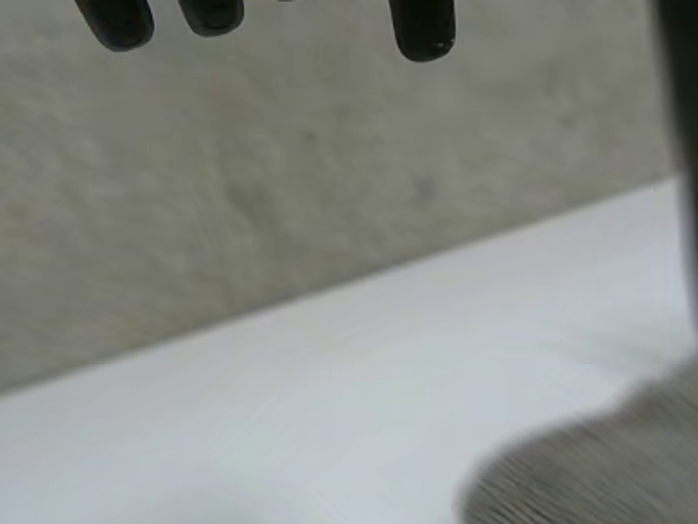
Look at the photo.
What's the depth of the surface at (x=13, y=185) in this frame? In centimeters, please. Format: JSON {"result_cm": 58}
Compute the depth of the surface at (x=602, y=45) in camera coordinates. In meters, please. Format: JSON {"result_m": 0.79}
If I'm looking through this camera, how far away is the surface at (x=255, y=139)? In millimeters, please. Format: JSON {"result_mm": 648}
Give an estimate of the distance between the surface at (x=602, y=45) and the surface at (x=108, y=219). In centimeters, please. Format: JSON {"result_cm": 57}
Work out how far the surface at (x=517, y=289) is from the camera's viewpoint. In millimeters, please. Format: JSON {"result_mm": 616}
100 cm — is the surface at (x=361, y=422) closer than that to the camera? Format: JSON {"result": true}
